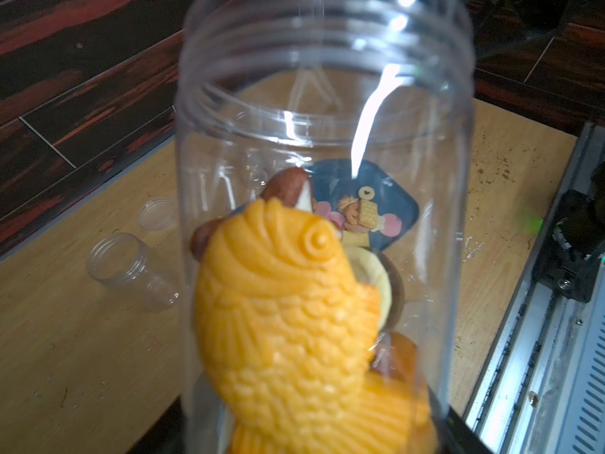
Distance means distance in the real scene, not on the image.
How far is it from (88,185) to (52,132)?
4.35 inches

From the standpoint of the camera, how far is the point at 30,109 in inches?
15.65

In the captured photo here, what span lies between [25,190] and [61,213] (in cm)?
7.0

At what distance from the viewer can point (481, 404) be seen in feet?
1.039

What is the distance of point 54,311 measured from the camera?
40.3cm

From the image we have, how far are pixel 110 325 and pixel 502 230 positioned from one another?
2.135 ft

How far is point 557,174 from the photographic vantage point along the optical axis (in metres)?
0.486

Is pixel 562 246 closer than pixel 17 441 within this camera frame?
No

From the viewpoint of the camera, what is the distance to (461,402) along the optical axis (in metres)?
0.320

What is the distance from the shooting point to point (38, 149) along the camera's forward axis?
0.429 meters

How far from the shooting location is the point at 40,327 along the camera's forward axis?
0.392 m

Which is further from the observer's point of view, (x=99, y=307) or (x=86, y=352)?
(x=99, y=307)

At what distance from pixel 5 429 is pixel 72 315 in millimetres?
137

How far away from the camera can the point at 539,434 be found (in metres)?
0.295

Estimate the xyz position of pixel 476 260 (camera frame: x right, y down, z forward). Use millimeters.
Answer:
(281, 51, 409)

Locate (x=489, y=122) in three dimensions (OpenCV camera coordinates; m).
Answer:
(0.417, -0.218, 0.566)

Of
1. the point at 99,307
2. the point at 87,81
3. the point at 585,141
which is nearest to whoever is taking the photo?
the point at 99,307

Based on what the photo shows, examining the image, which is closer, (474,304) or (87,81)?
(474,304)

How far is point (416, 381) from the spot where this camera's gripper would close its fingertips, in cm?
28.9

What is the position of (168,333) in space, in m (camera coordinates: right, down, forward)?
(-0.198, 0.148, 0.376)

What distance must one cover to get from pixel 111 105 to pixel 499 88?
834mm

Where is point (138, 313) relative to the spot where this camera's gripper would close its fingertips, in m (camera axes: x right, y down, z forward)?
(-0.253, 0.074, 0.298)

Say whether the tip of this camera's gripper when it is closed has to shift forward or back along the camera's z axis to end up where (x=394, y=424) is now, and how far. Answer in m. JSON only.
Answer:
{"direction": "back", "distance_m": 0.036}

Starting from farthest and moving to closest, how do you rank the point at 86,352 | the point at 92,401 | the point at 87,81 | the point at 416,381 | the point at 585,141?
the point at 585,141 → the point at 87,81 → the point at 86,352 → the point at 92,401 → the point at 416,381

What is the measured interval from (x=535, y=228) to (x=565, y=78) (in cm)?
33.1

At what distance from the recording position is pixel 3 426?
1.083ft

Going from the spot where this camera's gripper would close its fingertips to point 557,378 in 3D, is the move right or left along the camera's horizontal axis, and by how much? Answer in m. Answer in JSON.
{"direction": "right", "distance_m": 0.327}
